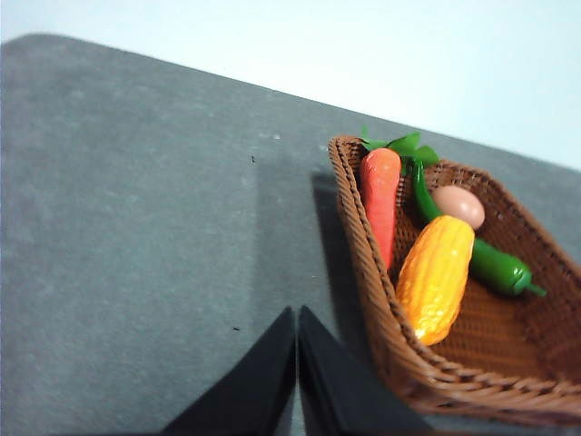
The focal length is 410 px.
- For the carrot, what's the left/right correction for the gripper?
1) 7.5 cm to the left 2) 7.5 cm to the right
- 2
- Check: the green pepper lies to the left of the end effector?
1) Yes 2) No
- 2
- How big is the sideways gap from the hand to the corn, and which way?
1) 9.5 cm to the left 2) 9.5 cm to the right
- 2
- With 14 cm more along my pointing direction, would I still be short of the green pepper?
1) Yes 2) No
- 1
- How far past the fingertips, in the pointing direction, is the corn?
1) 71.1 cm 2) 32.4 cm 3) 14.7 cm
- 3
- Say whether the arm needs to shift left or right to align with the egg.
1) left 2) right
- 2
